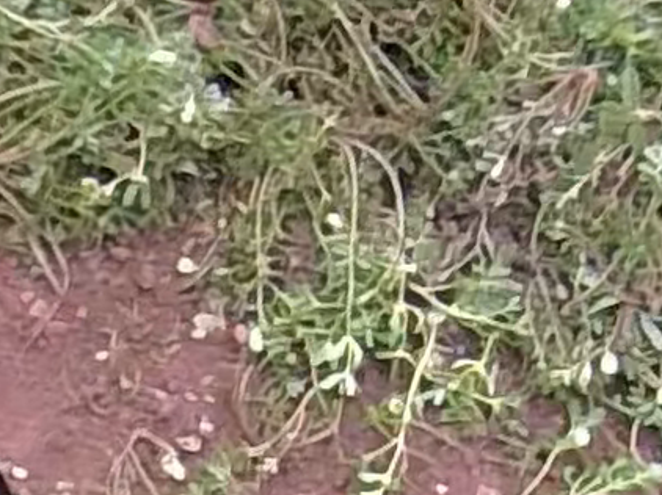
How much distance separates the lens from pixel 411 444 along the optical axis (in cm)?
71.3

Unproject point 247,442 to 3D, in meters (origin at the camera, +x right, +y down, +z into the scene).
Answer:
(-0.051, 0.119, 0.697)

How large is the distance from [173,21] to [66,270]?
19.1 cm

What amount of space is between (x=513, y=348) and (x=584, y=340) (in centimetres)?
4.8

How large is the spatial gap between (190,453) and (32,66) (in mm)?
292

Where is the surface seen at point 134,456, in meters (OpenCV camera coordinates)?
(-0.120, 0.128, 0.706)

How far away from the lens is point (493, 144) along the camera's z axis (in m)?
0.757

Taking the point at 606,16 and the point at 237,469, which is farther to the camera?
the point at 606,16

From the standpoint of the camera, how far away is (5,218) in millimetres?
805

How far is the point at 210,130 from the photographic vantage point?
2.410ft

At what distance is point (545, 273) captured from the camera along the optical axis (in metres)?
0.733

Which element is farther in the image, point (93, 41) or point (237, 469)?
point (93, 41)

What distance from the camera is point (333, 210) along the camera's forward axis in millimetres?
757

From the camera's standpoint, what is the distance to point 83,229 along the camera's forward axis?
786 millimetres

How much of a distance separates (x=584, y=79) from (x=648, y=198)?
92 mm

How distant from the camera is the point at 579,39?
762 mm

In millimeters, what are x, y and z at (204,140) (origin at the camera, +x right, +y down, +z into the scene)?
(-80, -68, 735)

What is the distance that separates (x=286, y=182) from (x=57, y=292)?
17.0cm

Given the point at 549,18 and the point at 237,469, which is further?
the point at 549,18

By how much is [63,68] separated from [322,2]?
18.0 centimetres

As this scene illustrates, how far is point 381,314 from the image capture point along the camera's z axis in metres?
0.730
